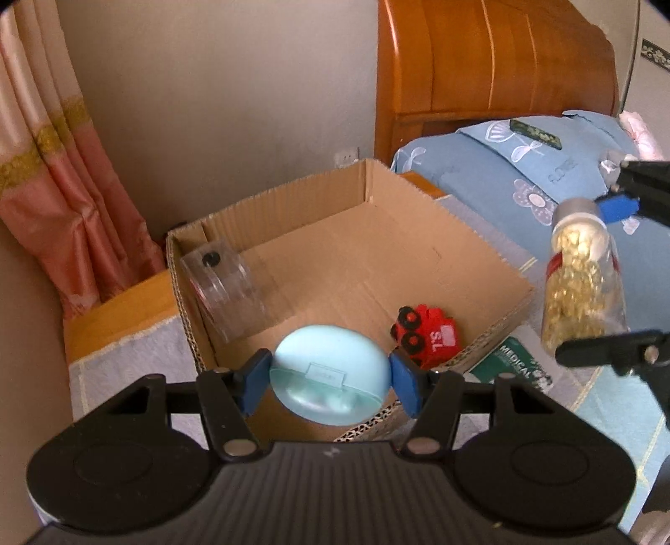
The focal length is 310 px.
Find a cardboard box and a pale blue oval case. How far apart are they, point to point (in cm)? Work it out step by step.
Cardboard box: pixel (345, 247), depth: about 34.2 cm
Pale blue oval case: pixel (329, 373), depth: about 13.0 cm
Offset in the image plane: about 7.9 cm
Depth offset = 34.2 - 13.0 = 21.2 cm
Straight-line distance = sqrt(offset in the image plane^2 + depth offset^2) = sqrt(7.9^2 + 21.2^2) = 22.6 cm
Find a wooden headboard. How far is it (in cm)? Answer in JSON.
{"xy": [457, 63], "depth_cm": 63.4}
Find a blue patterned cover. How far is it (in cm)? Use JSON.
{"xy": [487, 171], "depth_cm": 65.7}
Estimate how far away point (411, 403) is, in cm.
10.5
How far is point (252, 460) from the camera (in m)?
0.055
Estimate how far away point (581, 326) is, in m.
0.104
